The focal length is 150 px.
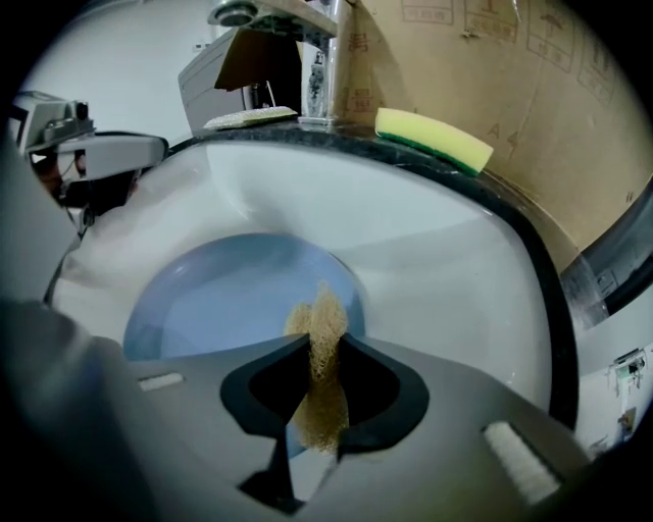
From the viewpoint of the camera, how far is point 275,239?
21.5 cm

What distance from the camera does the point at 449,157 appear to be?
82mm

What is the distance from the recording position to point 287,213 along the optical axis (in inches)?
7.76

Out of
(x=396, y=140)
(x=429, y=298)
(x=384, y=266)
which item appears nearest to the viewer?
(x=396, y=140)

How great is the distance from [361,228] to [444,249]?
0.262 feet

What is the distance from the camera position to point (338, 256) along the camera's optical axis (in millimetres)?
194

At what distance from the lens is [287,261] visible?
0.209 m

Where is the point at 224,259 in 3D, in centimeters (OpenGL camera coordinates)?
(-14.8, -0.3, -19.4)

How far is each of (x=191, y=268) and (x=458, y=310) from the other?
30.9 centimetres

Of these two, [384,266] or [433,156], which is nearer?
[433,156]

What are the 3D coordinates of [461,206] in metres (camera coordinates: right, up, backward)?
(0.099, 0.038, -0.090)

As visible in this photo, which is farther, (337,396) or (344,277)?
(344,277)

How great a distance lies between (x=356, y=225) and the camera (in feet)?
0.506

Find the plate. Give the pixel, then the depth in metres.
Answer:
(213, 296), 0.172 metres

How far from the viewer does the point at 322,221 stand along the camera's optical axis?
6.87 inches

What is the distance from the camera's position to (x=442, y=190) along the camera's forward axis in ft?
0.303

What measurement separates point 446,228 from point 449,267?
0.034m

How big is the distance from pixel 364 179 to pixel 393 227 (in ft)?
0.164

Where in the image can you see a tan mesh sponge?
(320, 328)
